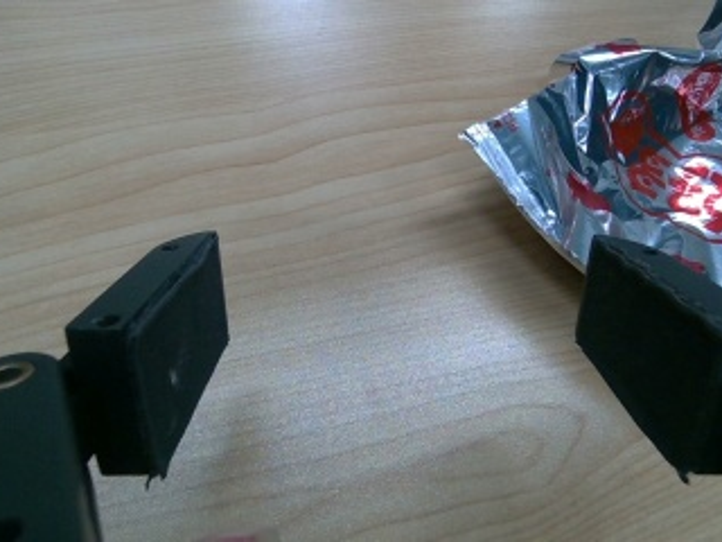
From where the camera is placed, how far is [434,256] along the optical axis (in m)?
0.154

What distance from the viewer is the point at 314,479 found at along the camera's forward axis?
0.381ft

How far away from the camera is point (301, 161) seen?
6.76 inches

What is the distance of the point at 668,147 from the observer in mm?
174

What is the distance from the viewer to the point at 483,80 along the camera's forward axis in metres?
0.205

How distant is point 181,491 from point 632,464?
111 mm

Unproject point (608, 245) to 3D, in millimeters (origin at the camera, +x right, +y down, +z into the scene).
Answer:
(48, -5, 93)

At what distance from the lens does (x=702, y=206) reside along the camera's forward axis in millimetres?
161

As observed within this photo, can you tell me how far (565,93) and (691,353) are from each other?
108mm

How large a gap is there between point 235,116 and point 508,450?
145 mm

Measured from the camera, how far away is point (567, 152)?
0.505ft

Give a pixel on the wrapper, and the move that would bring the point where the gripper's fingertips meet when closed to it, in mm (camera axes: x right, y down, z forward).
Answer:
(684, 145), offset (111, -41, 67)

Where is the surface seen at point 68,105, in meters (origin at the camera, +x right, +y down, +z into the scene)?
(-0.106, -0.060, 0.180)

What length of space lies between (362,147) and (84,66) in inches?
4.51

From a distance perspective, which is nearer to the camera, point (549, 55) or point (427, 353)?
point (427, 353)

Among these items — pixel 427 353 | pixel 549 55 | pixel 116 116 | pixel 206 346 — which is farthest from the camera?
pixel 549 55

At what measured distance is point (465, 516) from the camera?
0.373ft

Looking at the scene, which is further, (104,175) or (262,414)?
(104,175)
